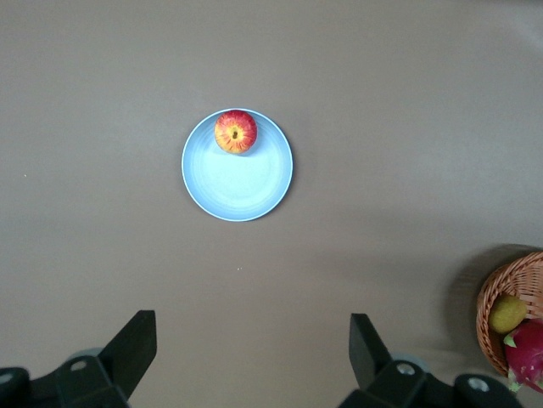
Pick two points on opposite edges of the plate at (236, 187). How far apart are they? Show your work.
True size ≈ 20.0 cm
Edge pixels: (197, 204), (276, 125)
Size in pixels = √((276 − 197)² + (204 − 125)²) = 112 px
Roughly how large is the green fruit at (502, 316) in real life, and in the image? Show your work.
True size ≈ 6.5 cm
Edge pixels: (491, 328), (519, 300)
Size in pixels = √((519 − 491)² + (328 − 300)²) = 40 px
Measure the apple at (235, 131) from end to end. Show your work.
True size ≈ 7.1 cm
Edge pixels: (235, 110), (235, 153)
Size in pixels = 153 − 110 = 43 px
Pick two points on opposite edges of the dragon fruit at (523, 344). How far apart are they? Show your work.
True size ≈ 9.5 cm
Edge pixels: (523, 322), (523, 384)
Size in pixels = 384 − 322 = 62 px
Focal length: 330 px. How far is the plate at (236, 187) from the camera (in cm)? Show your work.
Distance = focal length × true size / size in pixels = 330 × 20.0 / 112 = 58.9 cm
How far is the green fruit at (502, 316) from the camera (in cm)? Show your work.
Distance = focal length × true size / size in pixels = 330 × 6.5 / 40 = 53.6 cm
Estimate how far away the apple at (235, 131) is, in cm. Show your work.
Distance = focal length × true size / size in pixels = 330 × 7.1 / 43 = 54.5 cm
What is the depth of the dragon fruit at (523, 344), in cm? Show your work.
Distance = focal length × true size / size in pixels = 330 × 9.5 / 62 = 50.6 cm
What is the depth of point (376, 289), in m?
0.616
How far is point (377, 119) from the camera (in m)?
0.583
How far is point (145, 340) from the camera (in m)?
0.139
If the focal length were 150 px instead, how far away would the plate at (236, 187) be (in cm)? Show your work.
Distance = focal length × true size / size in pixels = 150 × 20.0 / 112 = 26.8 cm
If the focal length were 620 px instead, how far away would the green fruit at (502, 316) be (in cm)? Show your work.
Distance = focal length × true size / size in pixels = 620 × 6.5 / 40 = 100.8 cm
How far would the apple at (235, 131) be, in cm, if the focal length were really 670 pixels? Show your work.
Distance = focal length × true size / size in pixels = 670 × 7.1 / 43 = 110.6 cm
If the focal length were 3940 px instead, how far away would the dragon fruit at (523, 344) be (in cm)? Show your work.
Distance = focal length × true size / size in pixels = 3940 × 9.5 / 62 = 603.7 cm
